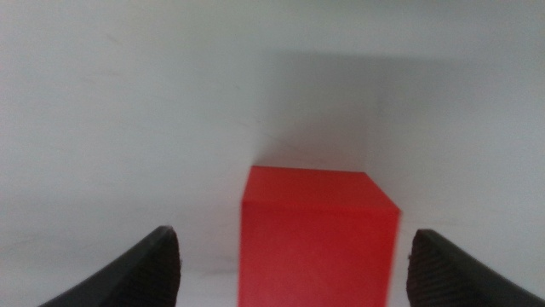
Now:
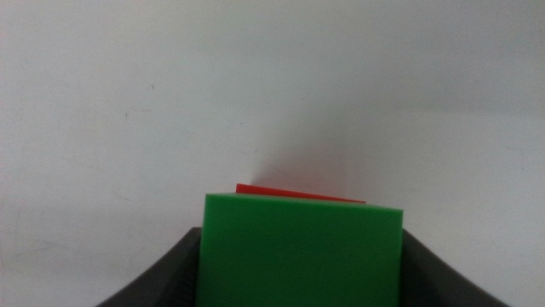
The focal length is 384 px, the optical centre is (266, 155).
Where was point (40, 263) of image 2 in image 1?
[17, 258]
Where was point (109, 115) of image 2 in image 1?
[63, 78]
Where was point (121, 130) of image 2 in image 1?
[82, 98]
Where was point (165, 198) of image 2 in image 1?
[150, 179]
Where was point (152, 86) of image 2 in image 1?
[113, 36]
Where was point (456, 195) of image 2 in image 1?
[494, 157]
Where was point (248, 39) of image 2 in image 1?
out of view
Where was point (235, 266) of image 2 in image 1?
moved
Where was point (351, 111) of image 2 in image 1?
[373, 58]
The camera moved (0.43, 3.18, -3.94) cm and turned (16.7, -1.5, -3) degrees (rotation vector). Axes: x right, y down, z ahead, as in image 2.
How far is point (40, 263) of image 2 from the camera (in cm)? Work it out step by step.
Match in image 1: (17, 258)
Lens distortion: small
With the camera's turn undone = (17, 258) rotated by (-16.7, 1.5, 3) degrees = (-8, 374)
Shift in y = 374 − 263 = 111 px
Pixels from centre = 374 − 155 = 219 px
Depth = (focal length × move down − pixels from centre × move ahead) ÷ shift = (384 × 3.18 − 219 × (-3.94)) ÷ 111 = (1221.12 − (-862.86)) ÷ 111 = 2083.98 ÷ 111 = 18.8 cm
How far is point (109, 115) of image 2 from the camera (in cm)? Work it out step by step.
Match in image 1: (63, 78)
Lens distortion: small
With the camera's turn undone = (63, 78) rotated by (-16.7, 1.5, 3) degrees = (81, 181)
Shift in y = 181 − 115 = 66 px
Pixels from centre = 181 − 155 = 26 px
Depth = (focal length × move down − pixels from centre × move ahead) ÷ shift = (384 × 3.18 − 26 × (-3.94)) ÷ 66 = (1221.12 − (-102.44)) ÷ 66 = 1323.56 ÷ 66 = 20.1 cm
